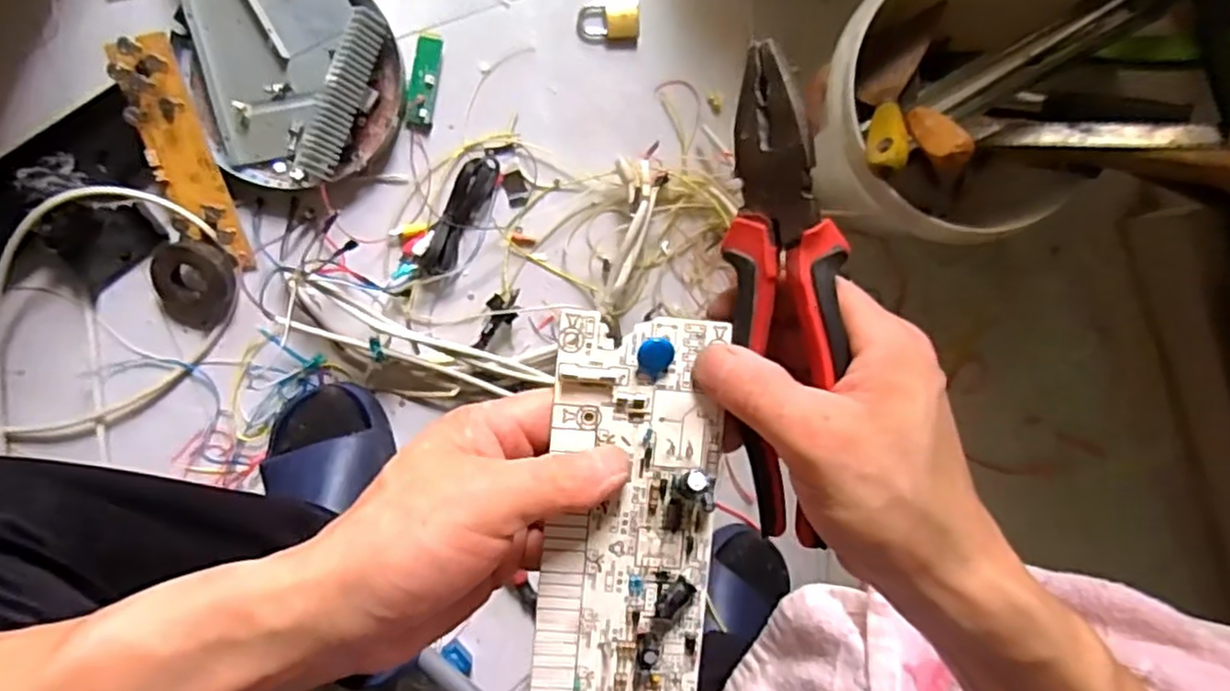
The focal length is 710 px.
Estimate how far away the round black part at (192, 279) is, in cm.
64.2
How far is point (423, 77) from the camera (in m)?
0.658
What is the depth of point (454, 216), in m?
0.660
